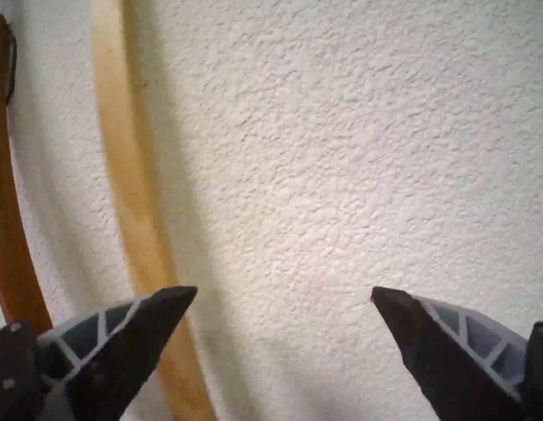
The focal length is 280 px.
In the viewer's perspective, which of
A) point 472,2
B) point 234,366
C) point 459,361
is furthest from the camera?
point 234,366

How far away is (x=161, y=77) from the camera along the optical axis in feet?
0.515

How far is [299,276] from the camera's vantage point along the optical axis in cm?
15.3

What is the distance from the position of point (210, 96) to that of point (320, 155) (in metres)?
0.070

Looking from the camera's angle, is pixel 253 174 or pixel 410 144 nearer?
pixel 410 144

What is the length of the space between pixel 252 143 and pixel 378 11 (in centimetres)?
9.3

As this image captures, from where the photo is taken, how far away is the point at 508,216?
0.399 feet

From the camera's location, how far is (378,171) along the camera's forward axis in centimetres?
13.5

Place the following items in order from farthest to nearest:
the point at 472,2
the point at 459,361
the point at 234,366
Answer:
the point at 234,366 → the point at 472,2 → the point at 459,361

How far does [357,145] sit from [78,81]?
0.189 meters

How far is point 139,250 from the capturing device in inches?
5.51

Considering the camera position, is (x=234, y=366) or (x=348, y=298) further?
(x=234, y=366)

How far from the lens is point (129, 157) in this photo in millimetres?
143

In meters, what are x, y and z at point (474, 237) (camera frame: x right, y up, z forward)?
(0.103, -0.014, 0.127)

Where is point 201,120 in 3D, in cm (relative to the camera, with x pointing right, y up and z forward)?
(-3.9, 5.1, 15.4)

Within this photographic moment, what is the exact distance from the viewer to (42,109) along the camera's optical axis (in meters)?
0.185

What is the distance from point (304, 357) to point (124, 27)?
0.219 m

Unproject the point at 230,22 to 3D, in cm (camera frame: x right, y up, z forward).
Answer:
(-2.3, 10.3, 14.3)

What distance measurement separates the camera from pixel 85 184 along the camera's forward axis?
0.596 feet

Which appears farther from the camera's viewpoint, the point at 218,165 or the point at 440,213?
the point at 218,165

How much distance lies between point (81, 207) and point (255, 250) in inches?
5.17

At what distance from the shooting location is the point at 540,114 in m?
0.111

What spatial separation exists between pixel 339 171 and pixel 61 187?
19.5 cm
